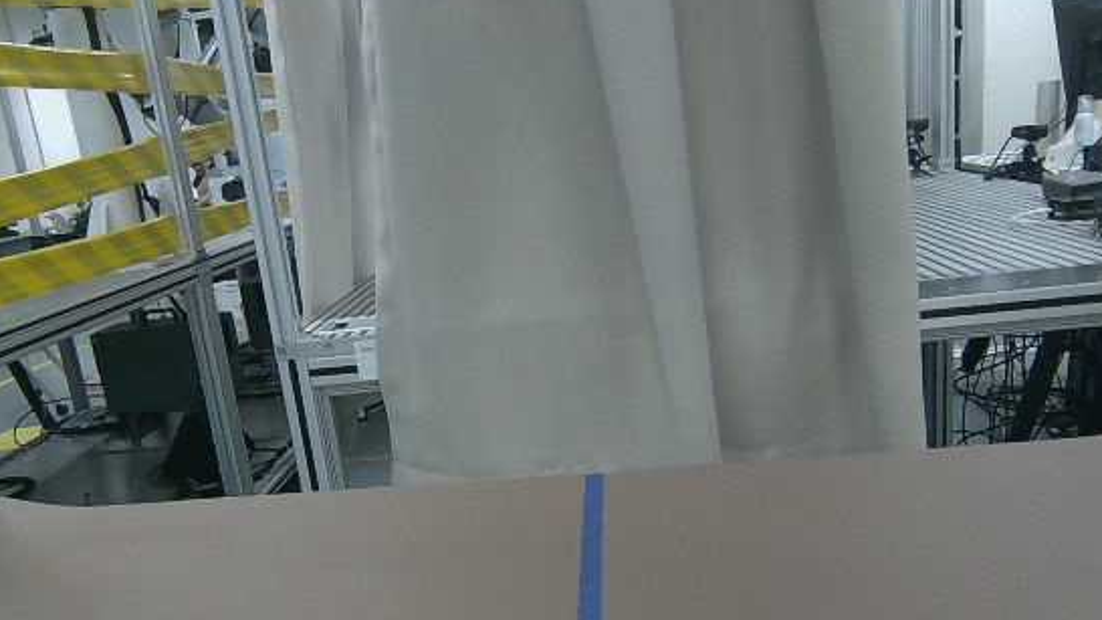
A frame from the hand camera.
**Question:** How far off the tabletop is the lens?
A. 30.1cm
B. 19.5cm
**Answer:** B

